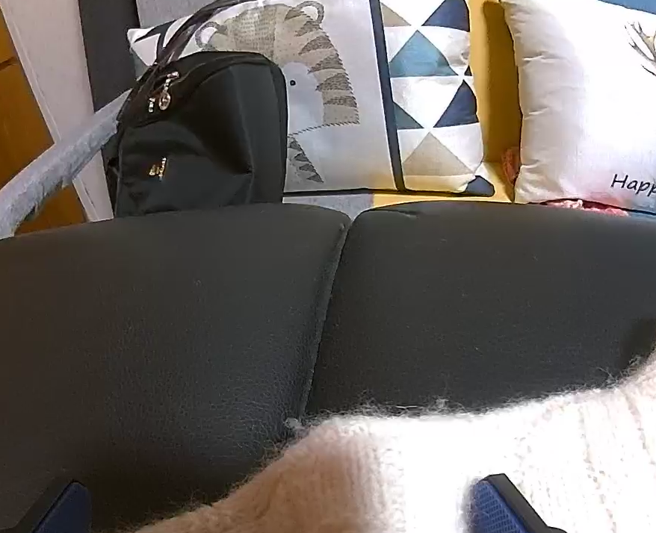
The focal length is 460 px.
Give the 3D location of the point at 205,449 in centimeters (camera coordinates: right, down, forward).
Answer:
(-3.9, 5.7, 13.4)

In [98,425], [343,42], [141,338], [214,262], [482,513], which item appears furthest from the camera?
[343,42]

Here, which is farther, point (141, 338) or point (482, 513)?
point (141, 338)

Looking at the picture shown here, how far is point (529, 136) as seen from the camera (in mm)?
566

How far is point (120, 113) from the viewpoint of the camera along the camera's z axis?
0.610 meters

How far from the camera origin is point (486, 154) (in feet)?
2.125

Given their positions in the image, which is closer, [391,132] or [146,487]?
[146,487]

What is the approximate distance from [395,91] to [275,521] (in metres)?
0.538

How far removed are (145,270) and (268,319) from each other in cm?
8.4

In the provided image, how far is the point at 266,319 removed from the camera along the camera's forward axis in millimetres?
181

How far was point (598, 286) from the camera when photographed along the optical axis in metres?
0.170

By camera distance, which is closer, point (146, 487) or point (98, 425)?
point (146, 487)

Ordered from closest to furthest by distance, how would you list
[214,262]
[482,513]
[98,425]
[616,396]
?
[482,513]
[616,396]
[98,425]
[214,262]

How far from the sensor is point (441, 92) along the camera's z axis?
54.7cm

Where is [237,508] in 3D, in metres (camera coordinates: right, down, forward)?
(-0.023, 0.062, 0.105)

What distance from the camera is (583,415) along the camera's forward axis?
11.9 cm

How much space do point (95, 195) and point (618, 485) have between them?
1.363 metres

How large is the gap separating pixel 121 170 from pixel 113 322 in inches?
19.23

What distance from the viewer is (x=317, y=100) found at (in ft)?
1.868

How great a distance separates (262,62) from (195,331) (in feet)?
1.354

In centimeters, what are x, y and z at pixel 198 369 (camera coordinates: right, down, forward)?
(-4.8, 3.8, 16.3)

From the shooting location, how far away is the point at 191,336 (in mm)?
178

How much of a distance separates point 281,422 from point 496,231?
0.446 ft
